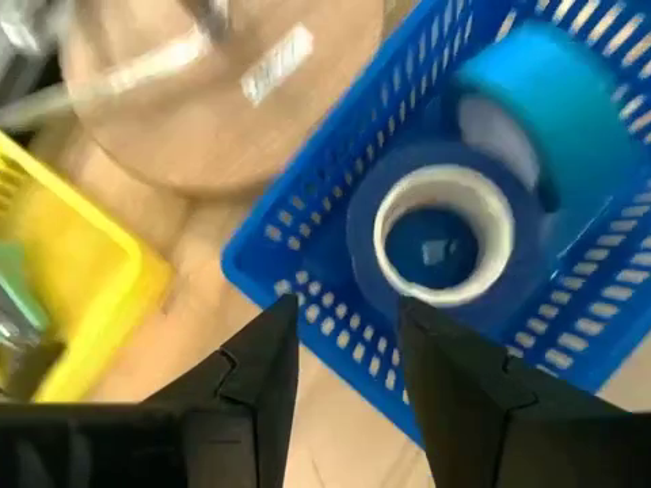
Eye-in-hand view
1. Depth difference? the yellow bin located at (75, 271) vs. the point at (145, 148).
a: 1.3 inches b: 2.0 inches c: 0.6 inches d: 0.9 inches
a
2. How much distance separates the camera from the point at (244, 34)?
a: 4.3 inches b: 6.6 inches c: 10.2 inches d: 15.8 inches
b
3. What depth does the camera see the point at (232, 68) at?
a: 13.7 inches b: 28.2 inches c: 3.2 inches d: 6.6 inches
d
